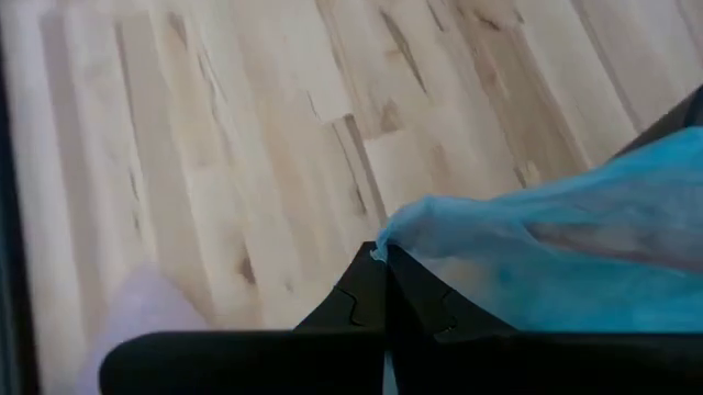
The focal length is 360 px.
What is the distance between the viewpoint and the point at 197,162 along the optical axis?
0.35 m

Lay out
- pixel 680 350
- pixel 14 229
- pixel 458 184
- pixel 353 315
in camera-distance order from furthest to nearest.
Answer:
1. pixel 14 229
2. pixel 458 184
3. pixel 353 315
4. pixel 680 350

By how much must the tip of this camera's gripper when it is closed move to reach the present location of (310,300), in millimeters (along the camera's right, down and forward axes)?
(-49, 68, 202)

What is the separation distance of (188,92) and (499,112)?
30.6 cm

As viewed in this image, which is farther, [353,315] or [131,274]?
[131,274]

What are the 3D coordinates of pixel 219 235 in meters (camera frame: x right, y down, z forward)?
(-0.127, 0.033, 0.333)

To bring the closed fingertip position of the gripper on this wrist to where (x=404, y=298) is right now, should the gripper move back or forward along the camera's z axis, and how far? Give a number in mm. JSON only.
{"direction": "back", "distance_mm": 35}

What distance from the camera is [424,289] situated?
75mm

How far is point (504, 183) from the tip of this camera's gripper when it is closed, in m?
0.23

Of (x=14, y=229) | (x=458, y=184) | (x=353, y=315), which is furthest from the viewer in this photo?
(x=14, y=229)

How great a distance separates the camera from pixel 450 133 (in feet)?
1.05

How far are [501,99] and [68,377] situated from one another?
475 mm

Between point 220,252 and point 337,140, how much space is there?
0.495 feet

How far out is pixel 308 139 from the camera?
0.34 meters

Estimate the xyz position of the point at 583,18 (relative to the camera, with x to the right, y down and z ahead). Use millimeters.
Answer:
(209, -167, 321)

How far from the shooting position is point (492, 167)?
1.019 ft

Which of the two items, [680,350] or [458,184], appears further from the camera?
[458,184]

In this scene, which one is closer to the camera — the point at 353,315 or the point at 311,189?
the point at 353,315

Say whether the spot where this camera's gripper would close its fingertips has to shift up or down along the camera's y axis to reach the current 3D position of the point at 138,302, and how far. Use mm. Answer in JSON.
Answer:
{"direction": "down", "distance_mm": 74}

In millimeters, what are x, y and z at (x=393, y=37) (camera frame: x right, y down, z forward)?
(38, -158, 344)

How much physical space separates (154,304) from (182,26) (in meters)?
0.29

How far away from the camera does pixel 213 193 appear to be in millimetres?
341

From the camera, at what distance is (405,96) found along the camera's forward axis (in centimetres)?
33.2

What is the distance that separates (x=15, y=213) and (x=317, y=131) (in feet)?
1.07

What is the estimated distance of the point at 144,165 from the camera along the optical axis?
14.03 inches

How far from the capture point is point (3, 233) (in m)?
0.35

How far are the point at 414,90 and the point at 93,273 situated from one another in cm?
35.6
